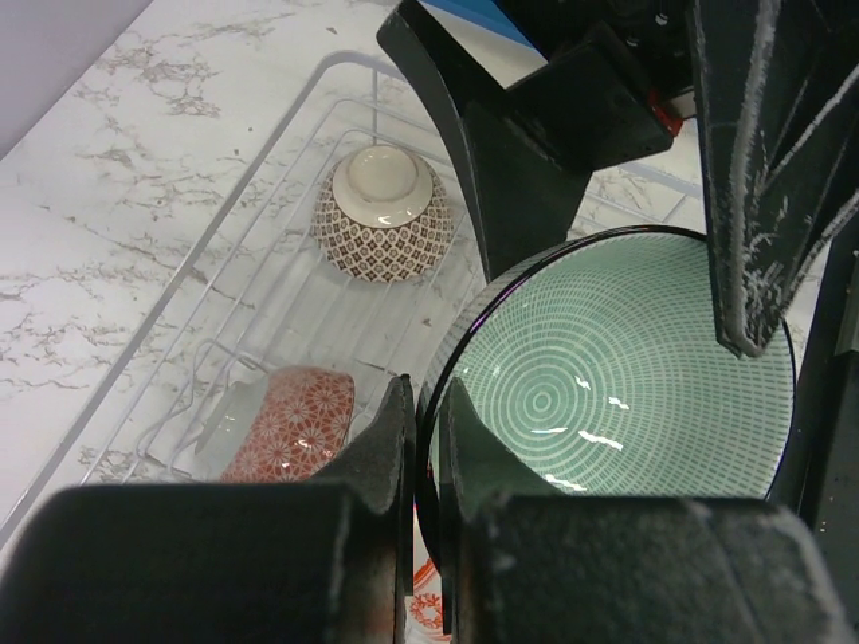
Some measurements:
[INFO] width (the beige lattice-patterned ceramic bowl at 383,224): 0.11 meters.
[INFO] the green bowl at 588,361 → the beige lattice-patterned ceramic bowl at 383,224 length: 0.24 meters.
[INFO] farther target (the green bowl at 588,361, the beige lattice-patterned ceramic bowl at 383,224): The beige lattice-patterned ceramic bowl.
